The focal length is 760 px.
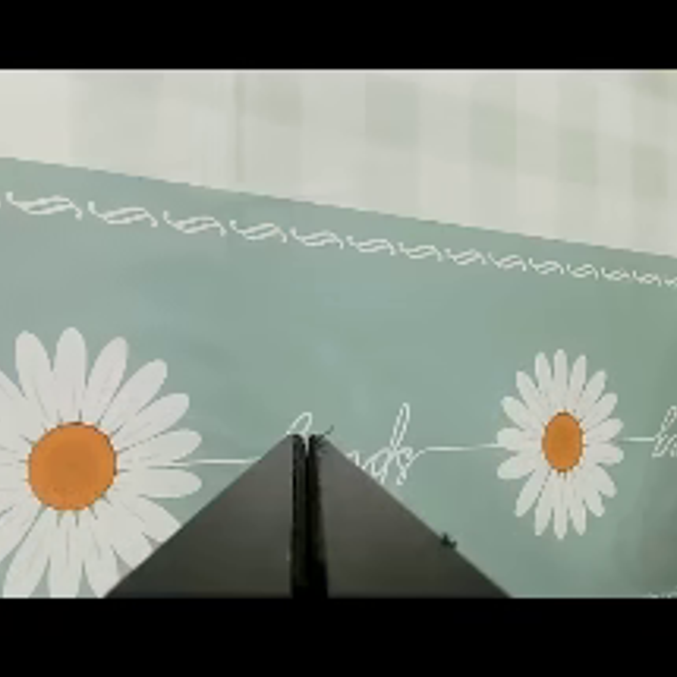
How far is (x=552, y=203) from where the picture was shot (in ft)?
1.590

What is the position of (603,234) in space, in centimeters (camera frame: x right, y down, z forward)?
(17.6, -6.9, 50.9)

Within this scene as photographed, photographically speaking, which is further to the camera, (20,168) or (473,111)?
(473,111)

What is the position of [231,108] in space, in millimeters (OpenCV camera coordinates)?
(-52, -112, 367)

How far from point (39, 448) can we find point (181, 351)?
0.075m

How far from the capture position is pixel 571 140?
49.7cm

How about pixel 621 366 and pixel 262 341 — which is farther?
pixel 621 366

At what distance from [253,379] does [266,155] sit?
0.365ft

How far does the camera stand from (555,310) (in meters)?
0.481

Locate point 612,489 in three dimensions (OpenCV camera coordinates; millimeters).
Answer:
(180, 100, 503)

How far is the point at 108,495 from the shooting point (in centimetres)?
32.7

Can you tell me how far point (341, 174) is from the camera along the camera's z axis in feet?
1.311

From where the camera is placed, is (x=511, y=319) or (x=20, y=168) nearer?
(x=20, y=168)

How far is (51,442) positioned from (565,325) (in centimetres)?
31.8

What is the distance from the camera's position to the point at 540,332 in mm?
473

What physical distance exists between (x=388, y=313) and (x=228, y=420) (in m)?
0.109

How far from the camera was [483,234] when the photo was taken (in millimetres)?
452

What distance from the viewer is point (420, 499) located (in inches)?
16.47

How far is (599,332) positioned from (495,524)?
0.149 meters

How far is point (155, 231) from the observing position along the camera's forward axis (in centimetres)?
34.5

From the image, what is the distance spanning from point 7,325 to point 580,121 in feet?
1.245
